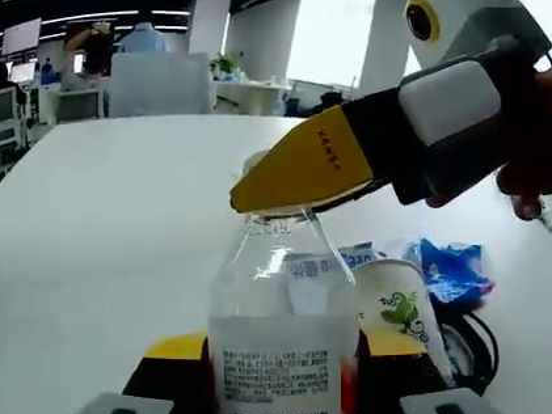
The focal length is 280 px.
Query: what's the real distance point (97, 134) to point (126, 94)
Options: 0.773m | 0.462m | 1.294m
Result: 0.462m
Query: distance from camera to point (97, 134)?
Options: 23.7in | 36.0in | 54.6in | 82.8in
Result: 23.7in
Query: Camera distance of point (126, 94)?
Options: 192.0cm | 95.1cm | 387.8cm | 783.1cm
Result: 95.1cm
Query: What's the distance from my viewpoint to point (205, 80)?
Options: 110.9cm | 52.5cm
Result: 110.9cm
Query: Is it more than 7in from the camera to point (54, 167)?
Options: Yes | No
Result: Yes
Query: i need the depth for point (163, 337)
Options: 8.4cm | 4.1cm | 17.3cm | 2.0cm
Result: 17.3cm
